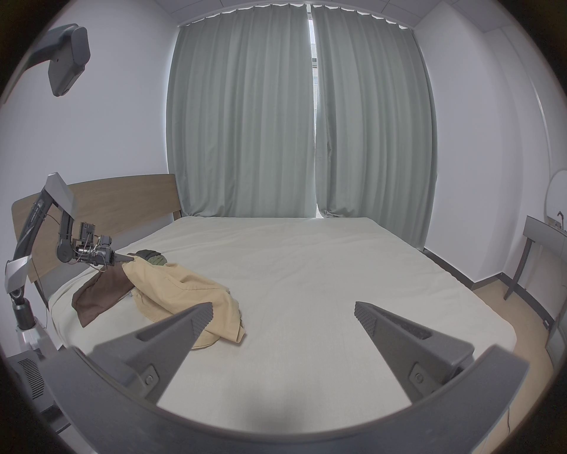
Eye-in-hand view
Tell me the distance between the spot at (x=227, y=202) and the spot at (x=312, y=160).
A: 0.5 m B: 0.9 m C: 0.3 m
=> B: 0.9 m
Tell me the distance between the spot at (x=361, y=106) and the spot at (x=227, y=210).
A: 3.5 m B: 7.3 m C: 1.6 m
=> C: 1.6 m
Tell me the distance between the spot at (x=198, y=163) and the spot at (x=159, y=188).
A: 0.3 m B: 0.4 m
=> B: 0.4 m
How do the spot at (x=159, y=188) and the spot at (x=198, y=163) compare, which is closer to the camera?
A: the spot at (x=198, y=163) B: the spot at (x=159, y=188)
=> B: the spot at (x=159, y=188)
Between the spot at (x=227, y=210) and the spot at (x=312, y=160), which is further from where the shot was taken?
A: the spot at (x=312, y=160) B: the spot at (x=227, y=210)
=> B: the spot at (x=227, y=210)
